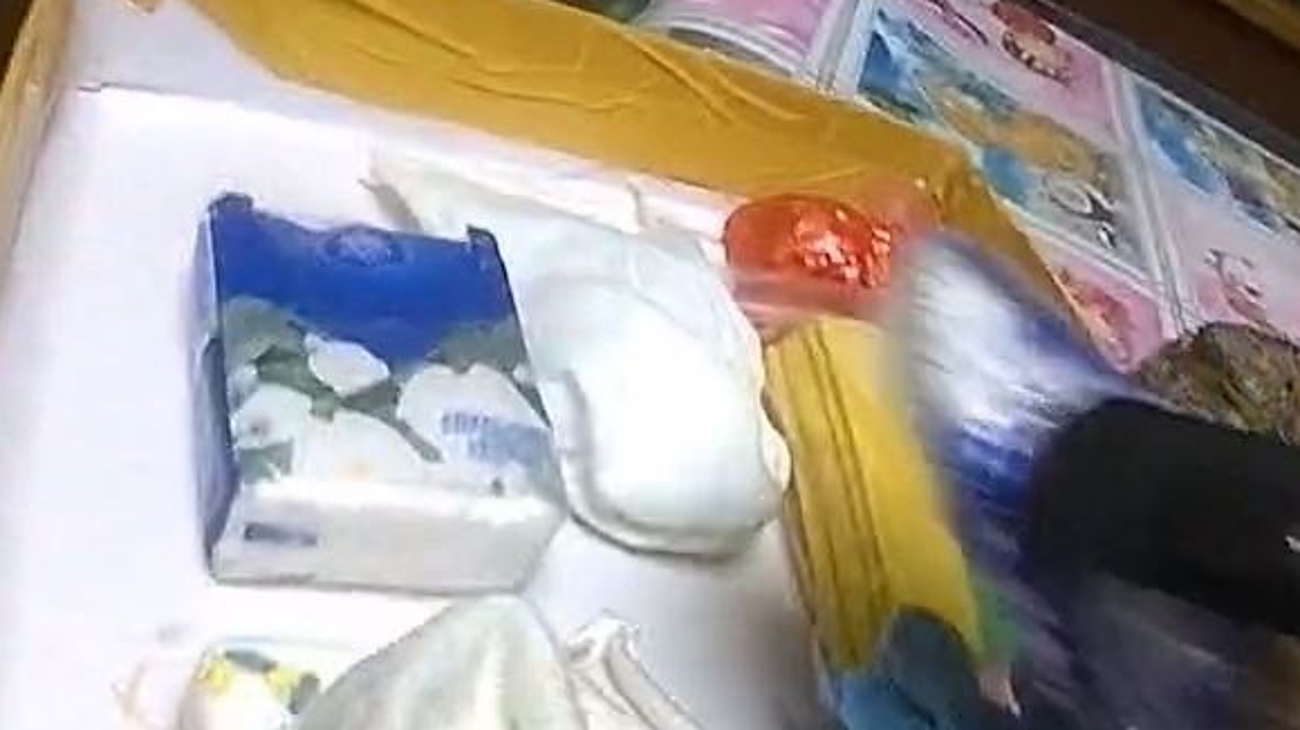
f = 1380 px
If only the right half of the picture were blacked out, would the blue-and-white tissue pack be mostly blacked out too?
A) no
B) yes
A
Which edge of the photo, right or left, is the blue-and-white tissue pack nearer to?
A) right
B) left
B
